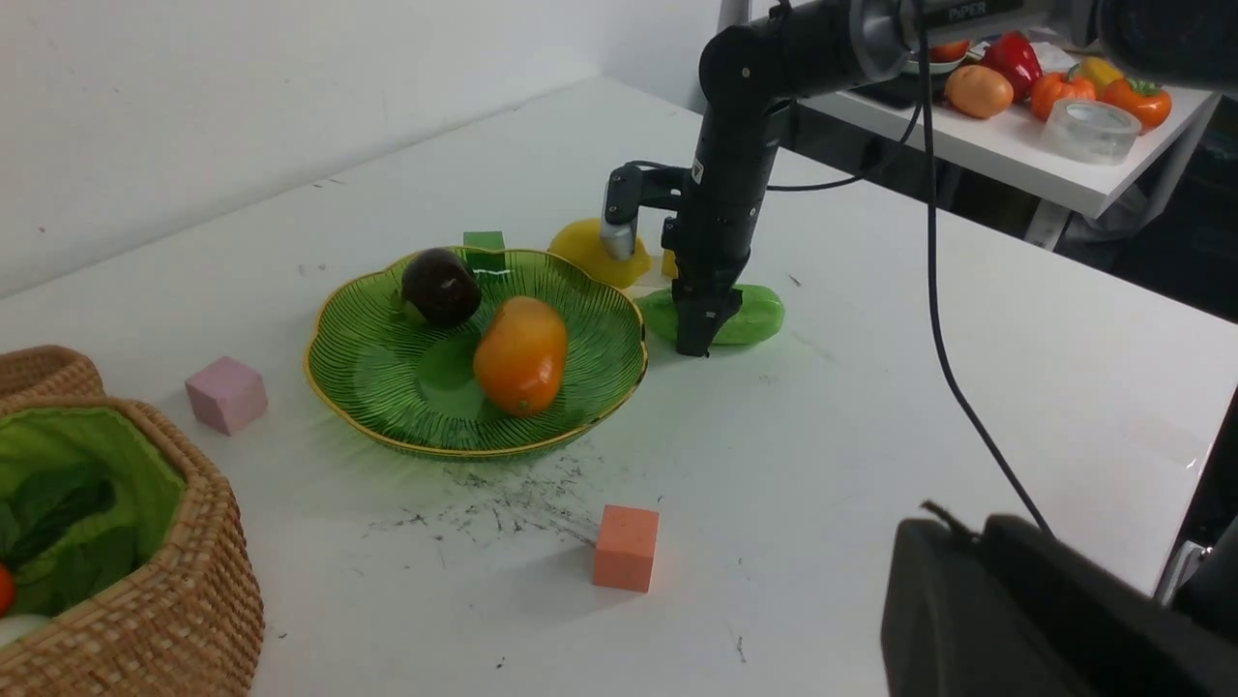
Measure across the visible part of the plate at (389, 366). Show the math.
True span ≈ 24.1 cm
Edges: (308, 345), (647, 362)
Span in the image = √((647 - 308)² + (362 - 345)²) = 339 px
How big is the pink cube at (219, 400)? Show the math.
True span ≈ 5.0 cm
Edges: (195, 416), (259, 375)
Span in the image = √((259 - 195)² + (416 - 375)²) = 76 px
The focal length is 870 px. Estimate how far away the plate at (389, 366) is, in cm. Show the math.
Distance from the camera = focal length · true span / span in the image = 870 · 24.1 / 339 = 61.8 cm
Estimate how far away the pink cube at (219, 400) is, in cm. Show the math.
Distance from the camera = focal length · true span / span in the image = 870 · 5.0 / 76 = 57.2 cm
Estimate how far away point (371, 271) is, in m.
0.76
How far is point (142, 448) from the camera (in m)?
0.43
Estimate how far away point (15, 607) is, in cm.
44.8
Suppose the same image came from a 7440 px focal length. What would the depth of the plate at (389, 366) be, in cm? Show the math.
Distance from the camera = focal length · true span / span in the image = 7440 · 24.1 / 339 = 528.9 cm
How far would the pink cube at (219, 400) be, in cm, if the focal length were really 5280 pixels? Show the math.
Distance from the camera = focal length · true span / span in the image = 5280 · 5.0 / 76 = 347.4 cm
